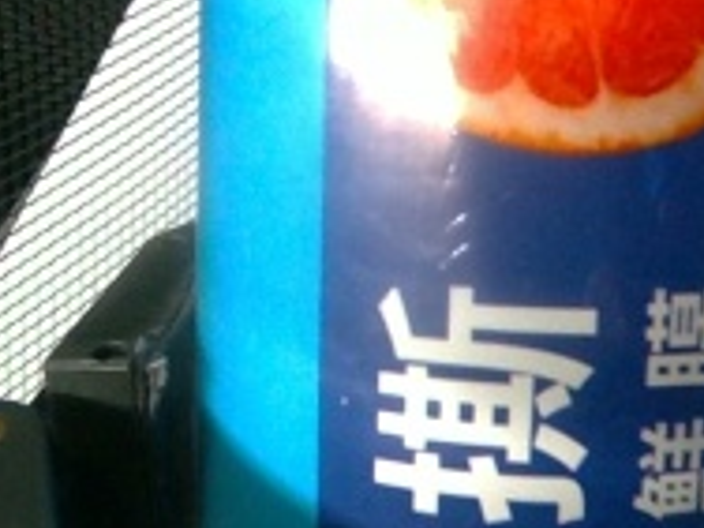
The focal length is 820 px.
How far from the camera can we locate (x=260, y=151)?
62 mm

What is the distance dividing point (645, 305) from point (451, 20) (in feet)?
0.078

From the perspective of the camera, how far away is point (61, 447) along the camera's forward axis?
7.4 centimetres

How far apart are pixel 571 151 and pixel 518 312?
0.012 meters

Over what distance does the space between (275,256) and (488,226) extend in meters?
0.017

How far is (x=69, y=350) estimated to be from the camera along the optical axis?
0.074 meters

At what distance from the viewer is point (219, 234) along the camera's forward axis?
68 millimetres

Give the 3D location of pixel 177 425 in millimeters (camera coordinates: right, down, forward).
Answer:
(-16, 15, 78)

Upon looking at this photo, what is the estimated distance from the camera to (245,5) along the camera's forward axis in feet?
0.201

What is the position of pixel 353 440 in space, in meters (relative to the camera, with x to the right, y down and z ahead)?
(0.000, 0.013, 0.061)

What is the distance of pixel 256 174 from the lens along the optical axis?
63 mm

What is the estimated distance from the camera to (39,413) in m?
0.073

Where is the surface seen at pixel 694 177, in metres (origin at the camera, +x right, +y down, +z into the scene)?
(0.024, -0.006, 0.054)

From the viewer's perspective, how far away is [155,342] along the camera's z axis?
0.075 metres

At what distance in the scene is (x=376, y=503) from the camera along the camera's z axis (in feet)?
0.201

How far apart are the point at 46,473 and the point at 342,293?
2.7 centimetres

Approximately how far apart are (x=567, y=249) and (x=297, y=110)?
2.2cm

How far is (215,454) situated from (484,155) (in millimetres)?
35
